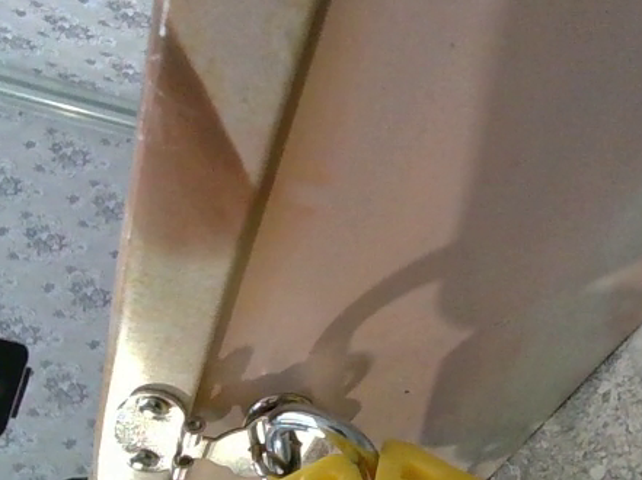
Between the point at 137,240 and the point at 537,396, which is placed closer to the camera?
the point at 137,240

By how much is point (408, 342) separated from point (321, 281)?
2.1cm

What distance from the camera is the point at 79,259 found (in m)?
0.725

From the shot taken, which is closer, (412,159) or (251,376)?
(412,159)

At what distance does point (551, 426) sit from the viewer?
11.1 cm

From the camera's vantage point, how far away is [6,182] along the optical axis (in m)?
0.723

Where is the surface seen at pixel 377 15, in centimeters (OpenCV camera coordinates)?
(0.5, -2.1, 5.4)

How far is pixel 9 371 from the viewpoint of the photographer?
25.2 centimetres

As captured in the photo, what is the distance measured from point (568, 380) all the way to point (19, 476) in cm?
70.2

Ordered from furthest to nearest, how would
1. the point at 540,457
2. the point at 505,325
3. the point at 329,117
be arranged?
the point at 540,457 > the point at 505,325 > the point at 329,117

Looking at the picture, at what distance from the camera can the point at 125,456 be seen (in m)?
0.096

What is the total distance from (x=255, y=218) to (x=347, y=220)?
1.1cm

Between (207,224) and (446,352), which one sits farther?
(446,352)

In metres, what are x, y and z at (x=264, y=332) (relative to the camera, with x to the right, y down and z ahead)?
(-0.008, 0.013, 0.083)

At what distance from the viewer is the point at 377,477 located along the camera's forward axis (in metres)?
0.078

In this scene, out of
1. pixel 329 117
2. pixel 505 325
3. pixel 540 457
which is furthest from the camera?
pixel 540 457

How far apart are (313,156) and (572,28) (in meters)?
0.030

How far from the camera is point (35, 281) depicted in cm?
70.3

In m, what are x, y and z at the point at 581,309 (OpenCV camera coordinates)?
(0.042, 0.011, 0.088)

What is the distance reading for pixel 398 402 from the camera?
10.0cm

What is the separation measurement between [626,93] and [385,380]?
5.7cm

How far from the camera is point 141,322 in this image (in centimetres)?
7.6

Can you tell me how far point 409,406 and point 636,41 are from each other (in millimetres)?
69
